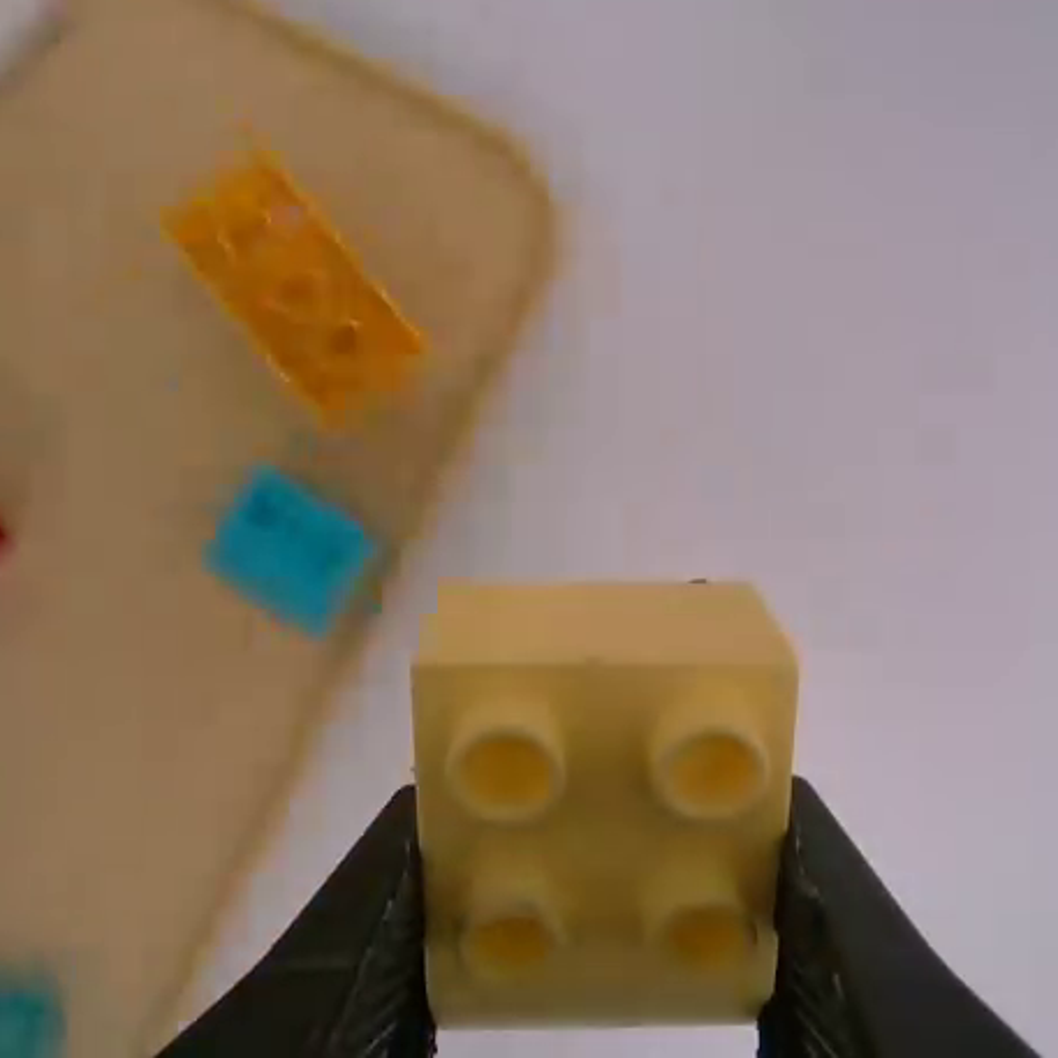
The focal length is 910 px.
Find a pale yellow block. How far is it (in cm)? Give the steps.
Position in the image: (607, 723)
Opposite edges: (421, 805), (789, 801)
Size in the image = √((789 − 421)² + (805 − 801)²) = 368 px
Real size ≈ 3.4 cm
Depth = focal length × real size ÷ size in the image = 910 × 3.4 ÷ 368 = 8.4 cm
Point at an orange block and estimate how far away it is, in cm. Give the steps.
Position in the image: (253, 234)
Opposite edges: (212, 186), (382, 392)
Size in the image = √((382 − 212)² + (392 − 186)²) = 267 px
Real size ≈ 6.4 cm
Depth = focal length × real size ÷ size in the image = 910 × 6.4 ÷ 267 = 21.8 cm
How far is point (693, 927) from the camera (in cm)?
8.4
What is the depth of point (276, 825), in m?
0.23
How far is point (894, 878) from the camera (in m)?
0.25
